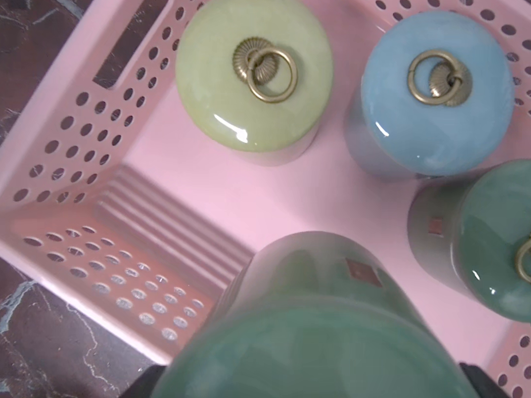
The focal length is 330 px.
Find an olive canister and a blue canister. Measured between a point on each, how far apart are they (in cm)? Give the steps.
Olive canister: at (255, 50), depth: about 15.5 cm
Blue canister: at (431, 111), depth: about 16.1 cm
Difference across the image: about 8.9 cm
Depth difference = 16.1 - 15.5 = 0.6 cm
Straight-line distance = sqrt(difference across the image^2 + depth difference^2) = sqrt(8.9^2 + 0.6^2) = 8.9 cm
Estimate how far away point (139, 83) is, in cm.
21.8
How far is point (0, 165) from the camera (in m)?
0.17
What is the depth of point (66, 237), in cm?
20.4
